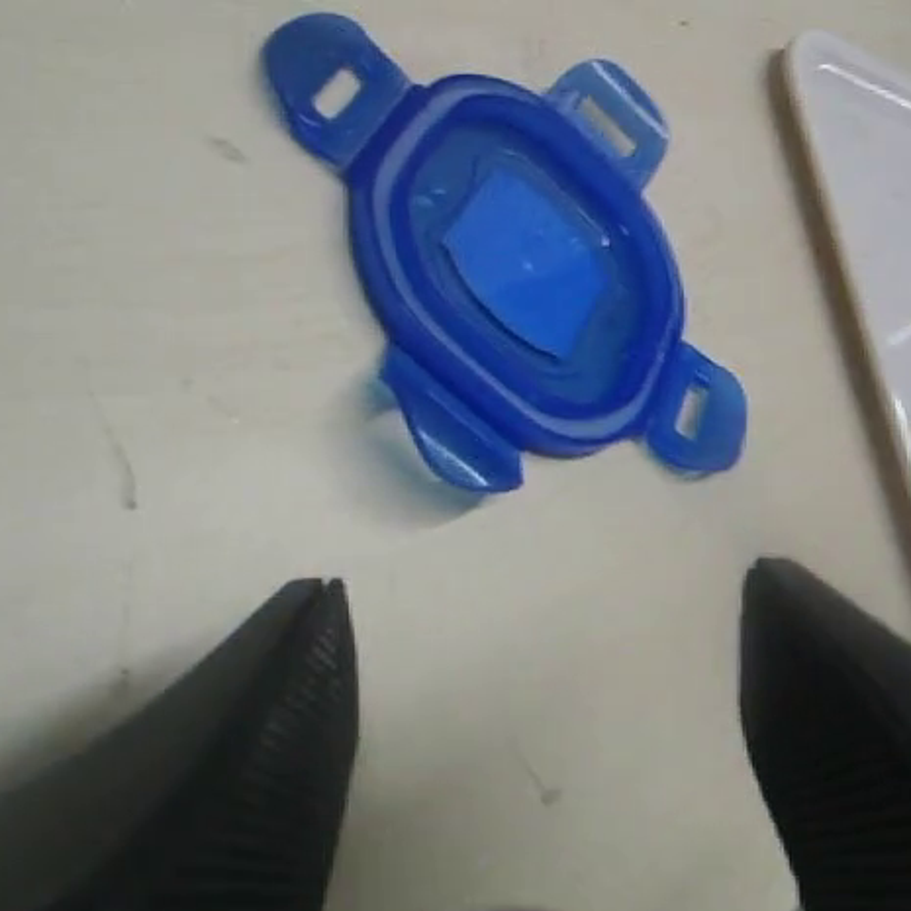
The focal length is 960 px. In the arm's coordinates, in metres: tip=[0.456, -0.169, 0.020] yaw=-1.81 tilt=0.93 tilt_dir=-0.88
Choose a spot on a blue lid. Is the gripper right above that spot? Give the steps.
Blue lid: at (524, 294)
Spot straight below the gripper: (362, 700)
Gap right in the picture ≈ 0.036 m
Gap up in the picture ≈ 0.086 m
Picture right, in the arm's axes = (cos(yaw), sin(yaw)) = (cos(-1.81), sin(-1.81)) = (-0.237, -0.972)
Picture up, in the arm's axes = (-sin(yaw), cos(yaw)) = (0.972, -0.237)
Move = gap right × picture right + gap up × picture up = 0.036 × (-0.237, -0.972) + 0.086 × (0.972, -0.237) = (0.075, -0.055) m
New position = tip + move = (0.456, -0.169) + (0.075, -0.055) = (0.531, -0.224) m
Length of the move = √(0.075² + (-0.055)²) = 0.093 m
Lined up (within 0.02 m)? 0.093 ≥ 0.02, so no
